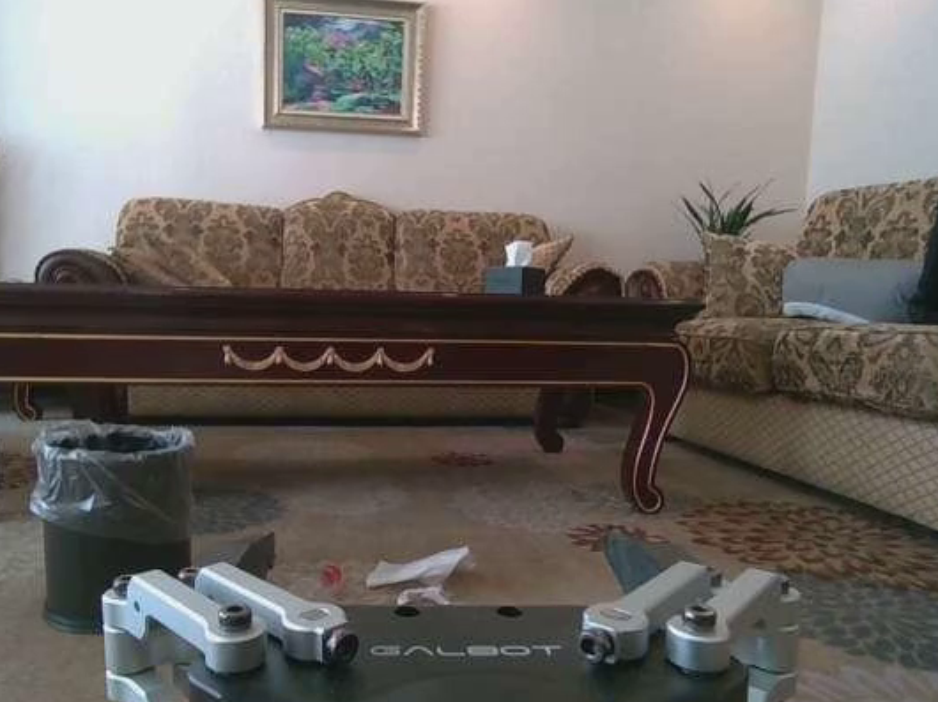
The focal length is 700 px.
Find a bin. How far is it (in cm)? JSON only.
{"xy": [117, 515], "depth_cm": 97.5}
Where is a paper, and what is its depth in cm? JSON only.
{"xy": [416, 570], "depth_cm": 116.9}
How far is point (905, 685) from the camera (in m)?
0.898
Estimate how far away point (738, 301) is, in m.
2.346
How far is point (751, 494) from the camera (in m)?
1.822
